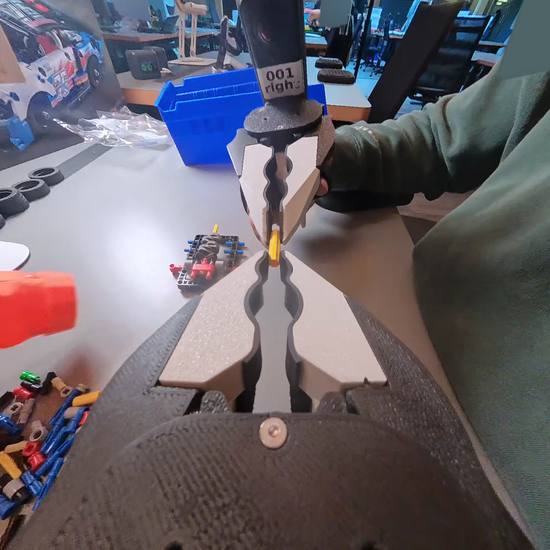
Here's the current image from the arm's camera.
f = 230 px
the spot at pixel x=57, y=270 / the spot at pixel x=274, y=141 distance (cm)	27.4
depth gap the spot at pixel x=127, y=102 vs the spot at pixel x=61, y=365 (cm)	41.9
line length the spot at pixel x=333, y=378 to the spot at pixel x=61, y=365 (cm)	23.5
